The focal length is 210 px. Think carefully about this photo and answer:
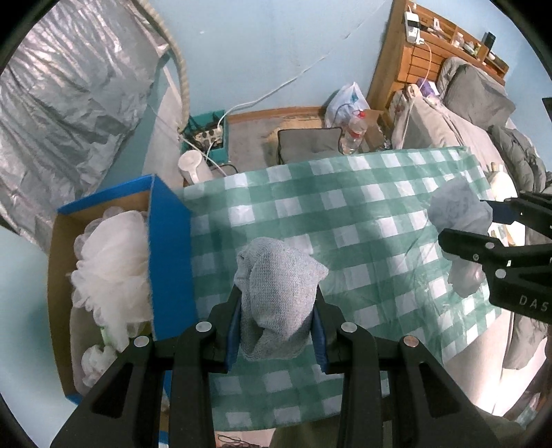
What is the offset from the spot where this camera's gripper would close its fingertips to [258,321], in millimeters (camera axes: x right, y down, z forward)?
(-7, 5, -42)

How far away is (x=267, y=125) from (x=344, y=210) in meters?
1.15

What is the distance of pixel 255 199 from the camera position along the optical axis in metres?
0.31

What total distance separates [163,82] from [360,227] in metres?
1.15

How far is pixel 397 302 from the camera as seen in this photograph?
0.25m

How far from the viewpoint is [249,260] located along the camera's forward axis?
10.1cm

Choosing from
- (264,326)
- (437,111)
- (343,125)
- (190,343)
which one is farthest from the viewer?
(343,125)

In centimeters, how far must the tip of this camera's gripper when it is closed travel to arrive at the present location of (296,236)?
16.3

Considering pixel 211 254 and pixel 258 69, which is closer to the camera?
pixel 211 254

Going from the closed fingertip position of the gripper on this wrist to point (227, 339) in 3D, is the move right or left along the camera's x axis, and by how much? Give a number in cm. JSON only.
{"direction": "left", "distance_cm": 1.8}

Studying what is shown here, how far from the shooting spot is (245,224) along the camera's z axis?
296 millimetres

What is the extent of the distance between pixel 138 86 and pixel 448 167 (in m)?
0.84

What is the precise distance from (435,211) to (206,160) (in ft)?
3.62

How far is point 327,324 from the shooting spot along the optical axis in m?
0.08

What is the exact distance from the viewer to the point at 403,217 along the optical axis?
0.29 metres

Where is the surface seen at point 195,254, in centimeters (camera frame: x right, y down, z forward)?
(-11.2, 3.3, 28.5)

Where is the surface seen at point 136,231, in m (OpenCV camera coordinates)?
(-0.138, 0.000, 0.179)

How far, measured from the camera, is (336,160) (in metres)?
0.32

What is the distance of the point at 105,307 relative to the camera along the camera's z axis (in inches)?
6.09

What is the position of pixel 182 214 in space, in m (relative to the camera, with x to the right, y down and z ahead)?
(-0.127, -0.024, 0.273)

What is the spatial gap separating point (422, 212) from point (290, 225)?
0.742ft

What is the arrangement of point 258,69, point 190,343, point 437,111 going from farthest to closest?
point 258,69
point 437,111
point 190,343

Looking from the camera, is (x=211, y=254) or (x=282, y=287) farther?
(x=211, y=254)

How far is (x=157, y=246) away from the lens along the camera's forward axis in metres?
0.19

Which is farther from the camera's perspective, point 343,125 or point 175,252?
point 343,125

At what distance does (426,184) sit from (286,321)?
0.37 metres

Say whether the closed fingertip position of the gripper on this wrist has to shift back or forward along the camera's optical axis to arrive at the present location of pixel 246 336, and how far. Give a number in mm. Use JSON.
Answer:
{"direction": "back", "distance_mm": 38}
